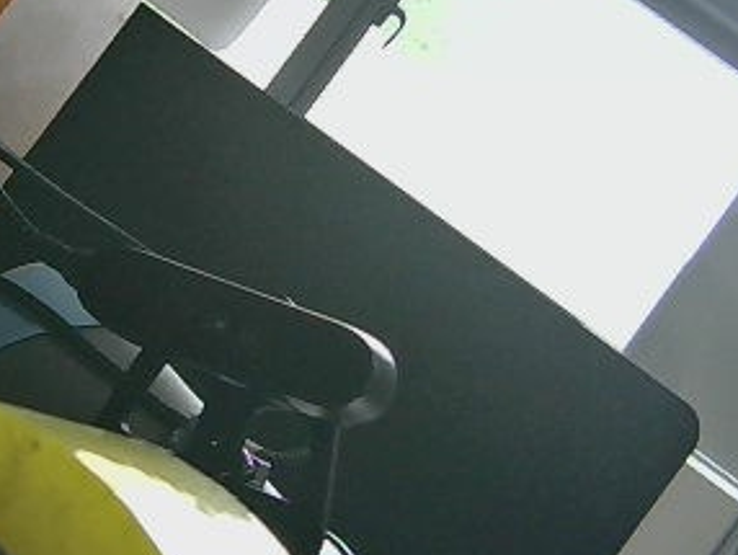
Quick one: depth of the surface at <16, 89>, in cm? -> 119.3 cm
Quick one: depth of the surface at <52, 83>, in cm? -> 128.9 cm
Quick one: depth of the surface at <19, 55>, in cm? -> 113.4 cm
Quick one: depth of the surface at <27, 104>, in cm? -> 125.1 cm
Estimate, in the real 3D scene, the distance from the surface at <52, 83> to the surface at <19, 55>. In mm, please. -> 155 mm
